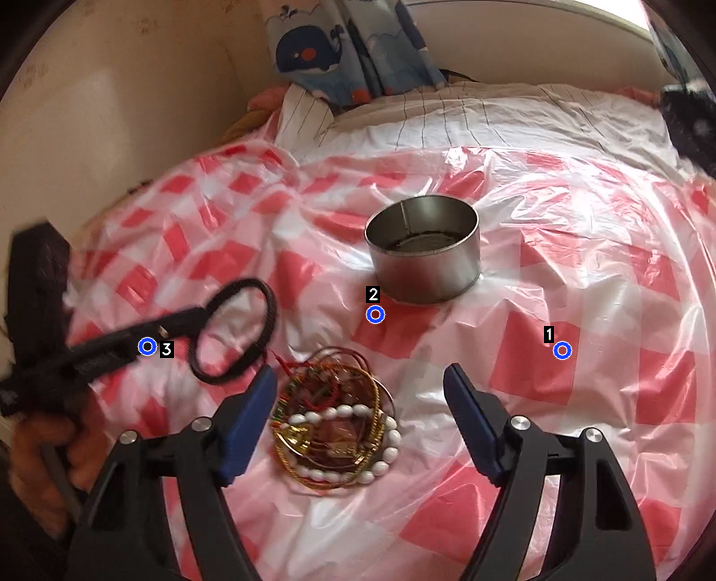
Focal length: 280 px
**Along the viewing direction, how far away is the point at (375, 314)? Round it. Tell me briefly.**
Measured from the camera, the point at (375, 314) is 8 inches away.

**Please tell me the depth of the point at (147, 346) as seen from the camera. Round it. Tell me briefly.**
The depth of the point at (147, 346) is 5 inches.

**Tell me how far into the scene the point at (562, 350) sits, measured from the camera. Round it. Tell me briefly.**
The camera sees the point at (562, 350) at a depth of 5 inches.

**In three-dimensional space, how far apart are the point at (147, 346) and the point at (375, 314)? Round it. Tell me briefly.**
From the point at (147, 346) to the point at (375, 314) it is 6 inches.

